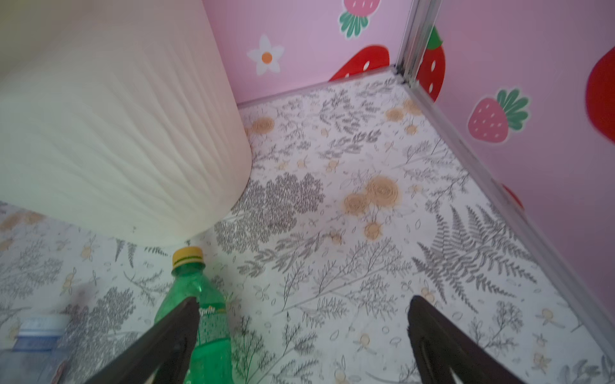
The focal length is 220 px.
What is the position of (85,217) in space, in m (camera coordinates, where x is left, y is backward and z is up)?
(0.192, -0.189, -0.025)

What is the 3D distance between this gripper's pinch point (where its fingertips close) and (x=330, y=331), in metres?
0.15

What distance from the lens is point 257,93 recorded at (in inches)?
16.72

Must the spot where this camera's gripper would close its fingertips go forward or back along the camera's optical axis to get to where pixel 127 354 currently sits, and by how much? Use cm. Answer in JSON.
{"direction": "back", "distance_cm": 3.1}

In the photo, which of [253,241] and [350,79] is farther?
[350,79]

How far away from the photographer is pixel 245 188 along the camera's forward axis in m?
0.31

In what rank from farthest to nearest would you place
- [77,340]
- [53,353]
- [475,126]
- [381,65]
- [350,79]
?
[381,65] > [350,79] > [475,126] > [77,340] > [53,353]

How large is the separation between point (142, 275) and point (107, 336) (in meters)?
0.06

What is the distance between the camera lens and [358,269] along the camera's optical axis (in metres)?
0.24

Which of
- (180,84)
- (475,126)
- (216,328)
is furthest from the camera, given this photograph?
(475,126)

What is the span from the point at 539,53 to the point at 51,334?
57.9cm

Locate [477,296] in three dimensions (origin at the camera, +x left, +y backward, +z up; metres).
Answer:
(-0.178, -0.220, -0.105)

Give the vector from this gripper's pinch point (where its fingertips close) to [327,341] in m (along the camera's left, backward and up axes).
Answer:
(-0.025, -0.119, -0.093)

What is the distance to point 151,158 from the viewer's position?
0.17 metres

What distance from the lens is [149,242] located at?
0.26 meters

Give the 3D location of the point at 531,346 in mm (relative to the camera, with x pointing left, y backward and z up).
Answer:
(-208, -197, -137)

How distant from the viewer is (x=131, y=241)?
0.26 m

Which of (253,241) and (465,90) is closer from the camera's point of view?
(253,241)

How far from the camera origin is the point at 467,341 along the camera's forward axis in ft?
0.22

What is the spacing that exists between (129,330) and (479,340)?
1.174 ft

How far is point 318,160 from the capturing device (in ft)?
1.06

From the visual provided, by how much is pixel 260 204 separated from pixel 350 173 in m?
0.13

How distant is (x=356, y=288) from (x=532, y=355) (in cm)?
15.9

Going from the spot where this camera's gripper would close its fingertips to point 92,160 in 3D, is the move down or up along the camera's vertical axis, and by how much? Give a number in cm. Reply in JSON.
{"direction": "up", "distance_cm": 6.7}

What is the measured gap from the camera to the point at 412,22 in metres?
0.39

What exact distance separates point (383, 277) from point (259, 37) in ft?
1.25

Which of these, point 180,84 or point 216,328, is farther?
point 216,328
